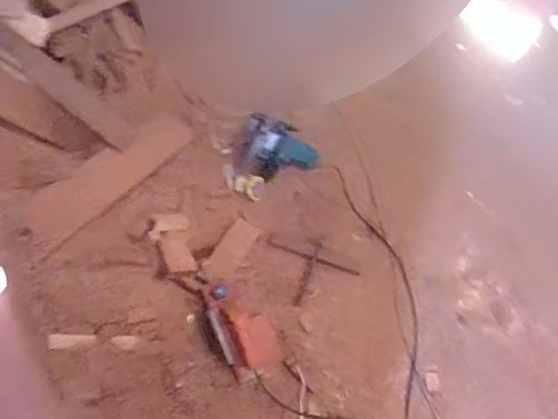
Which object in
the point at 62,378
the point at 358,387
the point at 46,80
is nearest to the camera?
the point at 62,378

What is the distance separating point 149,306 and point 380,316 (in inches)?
24.94

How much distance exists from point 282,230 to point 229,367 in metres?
0.468

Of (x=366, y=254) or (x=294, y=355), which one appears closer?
(x=294, y=355)

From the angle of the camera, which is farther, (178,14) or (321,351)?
(178,14)

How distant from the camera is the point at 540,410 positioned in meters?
1.414

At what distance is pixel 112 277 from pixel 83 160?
0.375 meters

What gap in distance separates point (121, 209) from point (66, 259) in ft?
0.867

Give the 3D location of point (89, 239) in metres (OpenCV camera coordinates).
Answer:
(-0.524, 0.084, 1.539)

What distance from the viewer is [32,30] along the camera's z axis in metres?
1.551

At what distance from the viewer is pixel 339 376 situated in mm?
1435

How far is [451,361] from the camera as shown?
147.2 cm

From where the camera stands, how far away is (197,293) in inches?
59.20

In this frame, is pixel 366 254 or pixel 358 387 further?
pixel 366 254

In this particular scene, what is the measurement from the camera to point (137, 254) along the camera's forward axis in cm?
161.9

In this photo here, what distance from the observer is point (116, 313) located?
1399mm

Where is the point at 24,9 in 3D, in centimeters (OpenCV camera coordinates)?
(-70.0, -54.9, 152.6)

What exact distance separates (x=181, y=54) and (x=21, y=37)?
0.622 meters

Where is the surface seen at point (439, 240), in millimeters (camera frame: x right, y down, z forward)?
(482, 93, 1663)

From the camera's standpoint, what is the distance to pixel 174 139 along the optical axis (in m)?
1.753

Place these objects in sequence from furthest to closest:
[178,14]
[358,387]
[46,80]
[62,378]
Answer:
1. [178,14]
2. [46,80]
3. [358,387]
4. [62,378]

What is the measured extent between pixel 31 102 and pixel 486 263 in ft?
4.529

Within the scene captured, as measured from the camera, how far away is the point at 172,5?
6.591 feet
